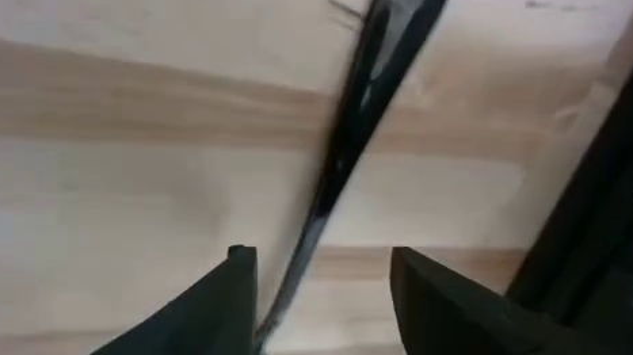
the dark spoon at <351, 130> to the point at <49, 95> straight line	6.6 cm.
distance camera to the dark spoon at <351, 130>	11.0 cm.
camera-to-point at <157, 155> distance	9.8 cm.
